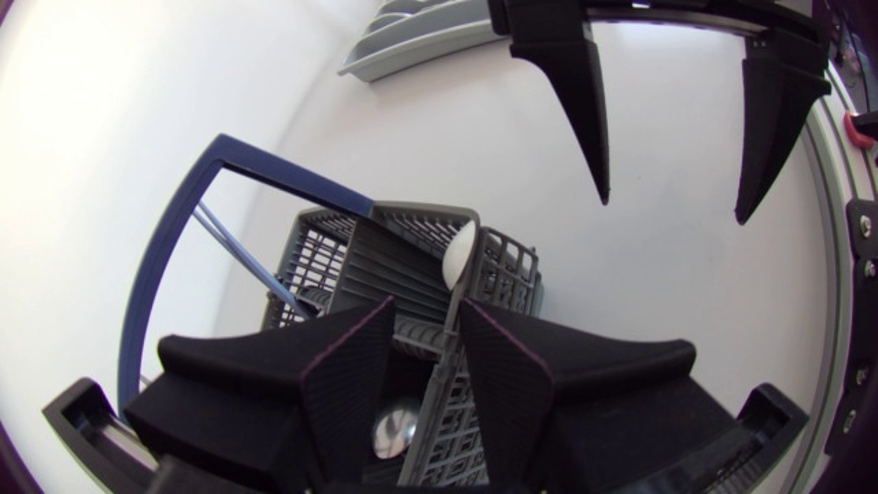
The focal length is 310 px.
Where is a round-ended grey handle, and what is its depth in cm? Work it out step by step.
Location: (457, 257)
Endpoints: (445, 283), (472, 220)
Apparent span = √((472 - 445)² + (283 - 220)²) = 69 px
Actual span ≈ 2.8 cm
Distance from the camera = focal length × actual span / apparent span = 310 × 2.8 / 69 = 12.6 cm
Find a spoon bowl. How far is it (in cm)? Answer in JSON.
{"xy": [391, 428], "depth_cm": 11.4}
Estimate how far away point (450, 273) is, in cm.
12.4
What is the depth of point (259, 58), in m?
0.61
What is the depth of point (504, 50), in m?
0.34
